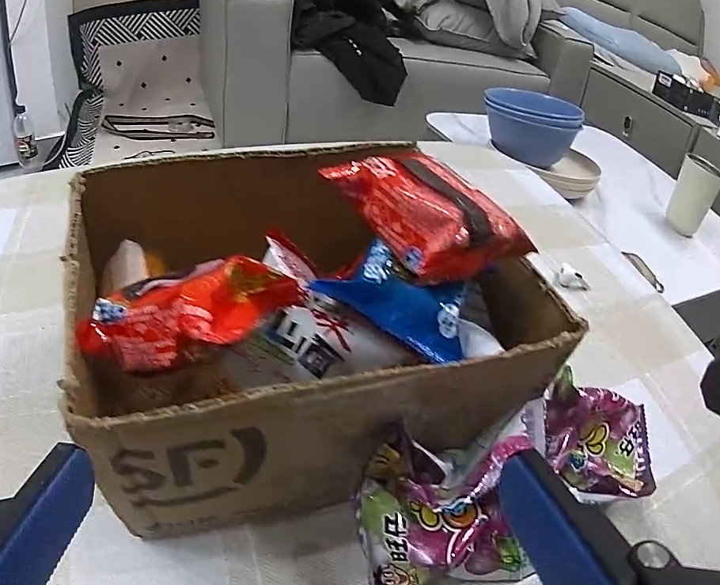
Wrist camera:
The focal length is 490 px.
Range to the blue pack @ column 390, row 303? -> Roughly 9.3 in
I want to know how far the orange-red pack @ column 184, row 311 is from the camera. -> Roughly 7.7 in
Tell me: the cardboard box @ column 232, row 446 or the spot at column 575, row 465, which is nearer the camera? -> The cardboard box @ column 232, row 446
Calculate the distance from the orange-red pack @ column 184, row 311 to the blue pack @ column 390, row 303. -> Roughly 3.8 in
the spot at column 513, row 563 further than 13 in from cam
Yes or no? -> No
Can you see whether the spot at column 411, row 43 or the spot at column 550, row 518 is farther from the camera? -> The spot at column 411, row 43
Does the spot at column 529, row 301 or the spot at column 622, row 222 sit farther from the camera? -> The spot at column 622, row 222
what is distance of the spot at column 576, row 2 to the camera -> Roughly 97.5 in
